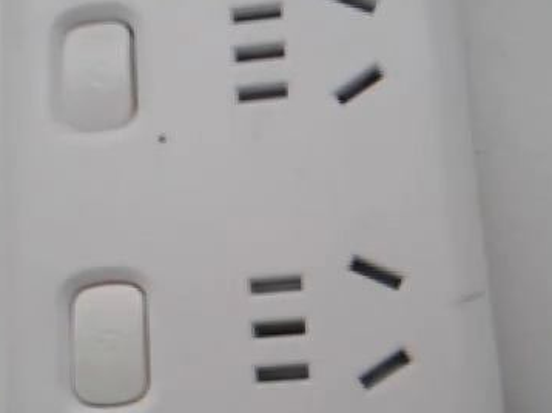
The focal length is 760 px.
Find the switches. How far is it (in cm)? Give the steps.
Location: (108, 342)
Opposite edges: (109, 284), (109, 406)
Size in the image = 406 - 284 = 122 px
Actual size ~ 1.7 cm
Distance from the camera = focal length * actual size / size in the image = 760 * 1.7 / 122 = 10.6 cm
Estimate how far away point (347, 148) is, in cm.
10.6
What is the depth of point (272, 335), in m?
0.104
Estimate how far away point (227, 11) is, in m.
0.111
